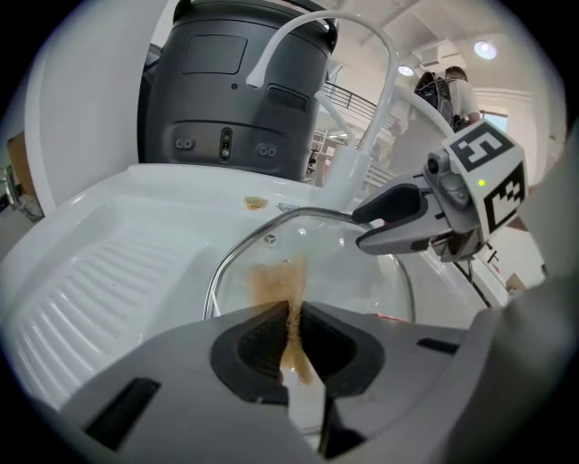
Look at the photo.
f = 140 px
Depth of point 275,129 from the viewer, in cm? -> About 33.7 centimeters.
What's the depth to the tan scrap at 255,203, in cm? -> About 21.3 centimeters.
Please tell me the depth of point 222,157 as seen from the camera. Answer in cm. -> About 33.4 centimeters.
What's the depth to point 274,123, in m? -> About 0.326 meters.
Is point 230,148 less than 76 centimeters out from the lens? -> Yes.
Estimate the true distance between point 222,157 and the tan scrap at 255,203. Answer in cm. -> About 24.8 centimeters.
